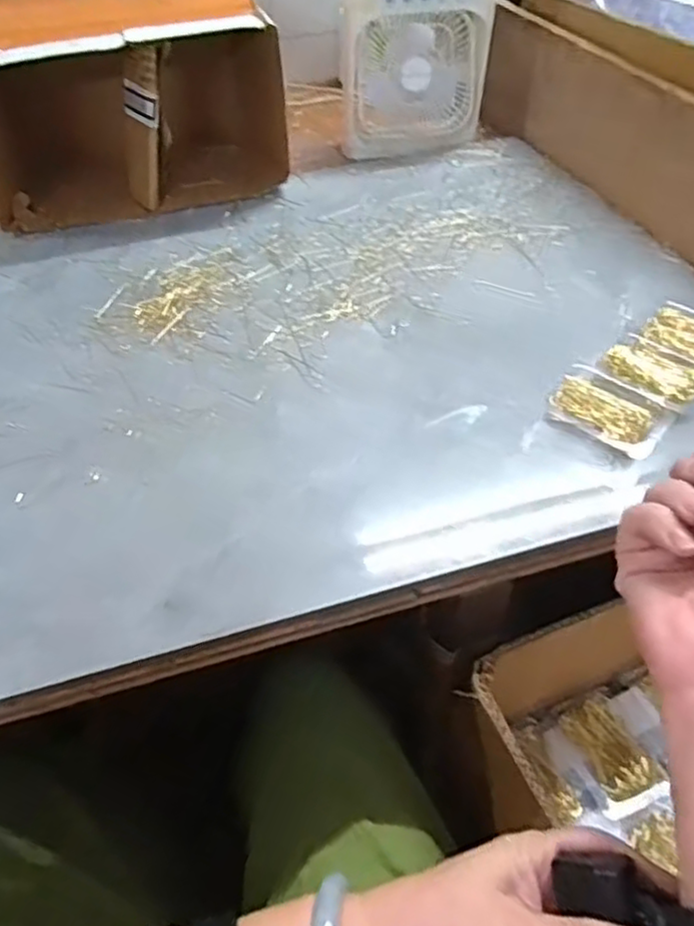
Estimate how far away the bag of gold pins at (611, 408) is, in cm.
52.1
